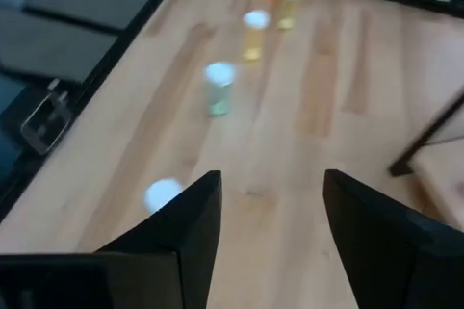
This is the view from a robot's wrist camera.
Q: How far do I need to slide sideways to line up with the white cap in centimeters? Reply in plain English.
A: The lateral move that lines the hand up with the white cap is 4.0 cm left.
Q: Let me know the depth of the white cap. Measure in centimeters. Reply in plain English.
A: Measured from the camera, the white cap is 31.1 cm away.
